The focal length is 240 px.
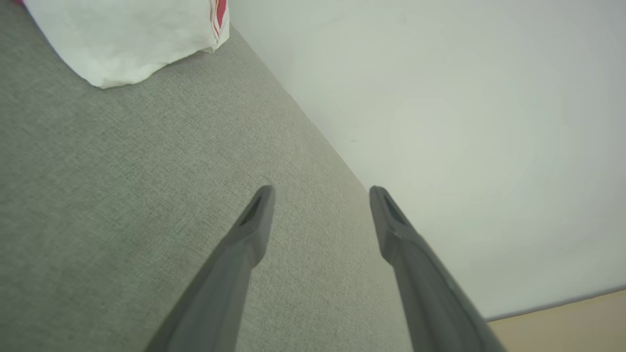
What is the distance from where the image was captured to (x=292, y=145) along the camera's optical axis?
313 mm

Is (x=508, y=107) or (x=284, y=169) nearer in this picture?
(x=284, y=169)

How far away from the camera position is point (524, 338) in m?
1.13

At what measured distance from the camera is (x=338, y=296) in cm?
24.6

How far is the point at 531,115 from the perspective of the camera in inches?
23.15

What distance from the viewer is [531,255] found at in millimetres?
899

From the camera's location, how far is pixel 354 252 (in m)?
0.31

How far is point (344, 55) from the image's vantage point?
0.54m

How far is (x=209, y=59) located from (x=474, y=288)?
1.33 meters

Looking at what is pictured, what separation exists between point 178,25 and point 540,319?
1.81m

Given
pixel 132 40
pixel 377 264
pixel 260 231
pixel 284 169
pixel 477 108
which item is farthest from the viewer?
pixel 477 108

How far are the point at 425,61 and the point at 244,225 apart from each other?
0.59m

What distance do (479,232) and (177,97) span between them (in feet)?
3.29

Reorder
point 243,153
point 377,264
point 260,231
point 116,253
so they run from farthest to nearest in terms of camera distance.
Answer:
1. point 377,264
2. point 243,153
3. point 116,253
4. point 260,231

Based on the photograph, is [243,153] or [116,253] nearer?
[116,253]

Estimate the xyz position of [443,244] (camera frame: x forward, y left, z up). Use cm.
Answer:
(89.4, -48.9, -28.8)

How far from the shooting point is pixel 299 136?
344 millimetres

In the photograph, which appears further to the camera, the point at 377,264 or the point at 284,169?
the point at 377,264

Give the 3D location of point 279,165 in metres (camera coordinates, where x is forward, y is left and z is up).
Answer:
(0.263, 0.037, 0.003)

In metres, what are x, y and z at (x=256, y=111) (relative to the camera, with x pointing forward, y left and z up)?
(0.281, 0.067, 0.067)

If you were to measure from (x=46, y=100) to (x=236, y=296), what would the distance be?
0.16 meters

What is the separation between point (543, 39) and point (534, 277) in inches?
39.61

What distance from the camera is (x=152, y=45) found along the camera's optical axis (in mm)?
173
